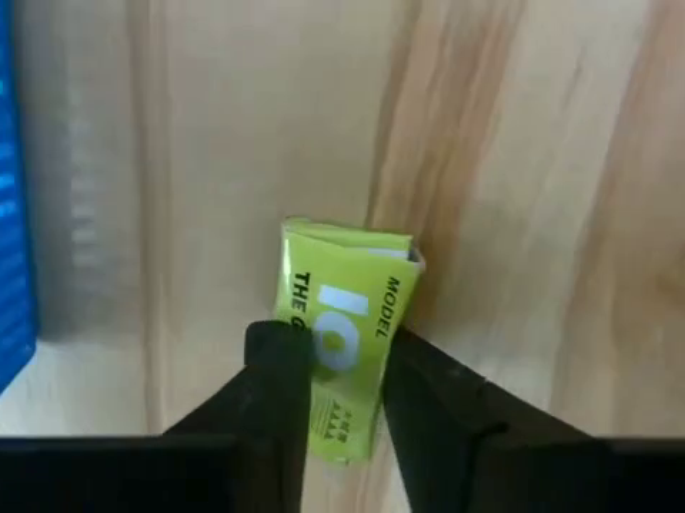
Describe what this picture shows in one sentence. A dark gripper's fingers are on either side of a small yellow-green printed box on a light wooden surface, with part of a blue object at the left edge.
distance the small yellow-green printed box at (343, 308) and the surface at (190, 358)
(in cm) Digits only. 6.5
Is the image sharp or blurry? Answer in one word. Blurry
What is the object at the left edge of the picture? A blue ridged plastic object
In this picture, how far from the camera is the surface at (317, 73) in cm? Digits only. 11.2
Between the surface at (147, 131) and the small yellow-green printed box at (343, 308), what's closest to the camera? small yellow-green printed box at (343, 308)
